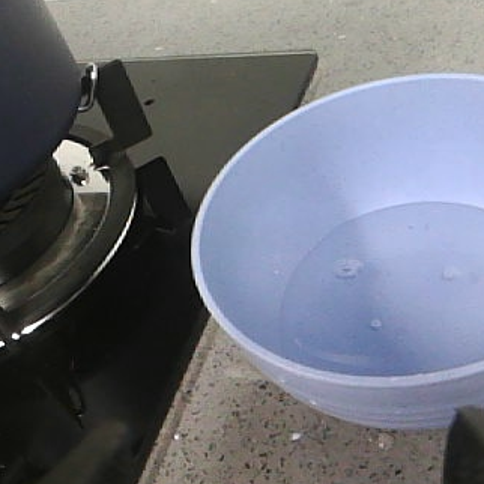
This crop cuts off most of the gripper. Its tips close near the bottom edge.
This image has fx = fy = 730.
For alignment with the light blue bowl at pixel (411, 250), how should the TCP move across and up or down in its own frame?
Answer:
Right 5.3 centimetres, then down 3.2 centimetres
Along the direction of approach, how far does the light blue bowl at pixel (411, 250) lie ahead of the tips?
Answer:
Around 19.6 centimetres
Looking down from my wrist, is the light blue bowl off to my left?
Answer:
No
